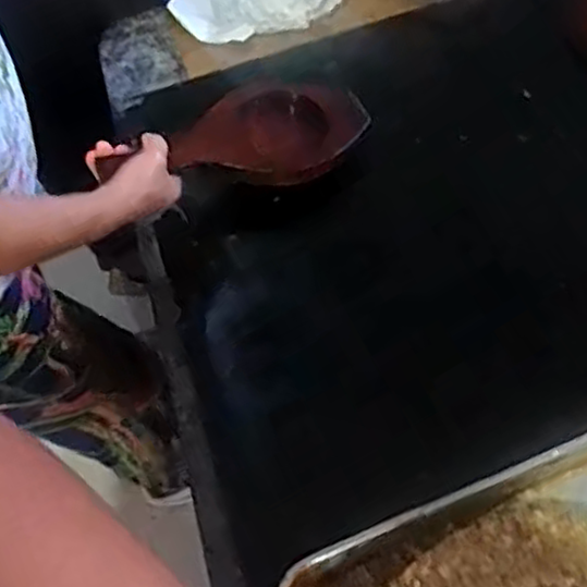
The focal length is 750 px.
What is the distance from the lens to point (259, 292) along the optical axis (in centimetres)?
81.2

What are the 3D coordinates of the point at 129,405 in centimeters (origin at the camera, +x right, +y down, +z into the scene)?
(-21.5, 14.6, 103.0)

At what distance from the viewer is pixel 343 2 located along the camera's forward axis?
98.9 cm

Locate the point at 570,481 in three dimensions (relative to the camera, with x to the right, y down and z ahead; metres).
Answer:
(0.248, 0.166, 0.665)

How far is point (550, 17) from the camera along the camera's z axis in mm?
887

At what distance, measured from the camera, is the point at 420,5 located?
95.8cm

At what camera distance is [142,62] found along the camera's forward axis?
101.3 centimetres

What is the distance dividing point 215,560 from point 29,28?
67.4cm

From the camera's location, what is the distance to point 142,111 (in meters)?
0.98

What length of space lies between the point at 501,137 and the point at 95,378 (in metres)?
0.56

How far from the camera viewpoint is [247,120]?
84.7 cm

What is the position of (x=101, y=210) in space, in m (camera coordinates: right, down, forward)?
(-0.177, -0.079, 0.711)

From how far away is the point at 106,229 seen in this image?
72.5cm

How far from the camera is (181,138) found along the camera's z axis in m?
0.84

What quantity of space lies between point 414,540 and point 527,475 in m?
0.11

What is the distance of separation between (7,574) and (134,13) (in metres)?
0.85

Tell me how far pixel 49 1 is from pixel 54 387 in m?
0.47
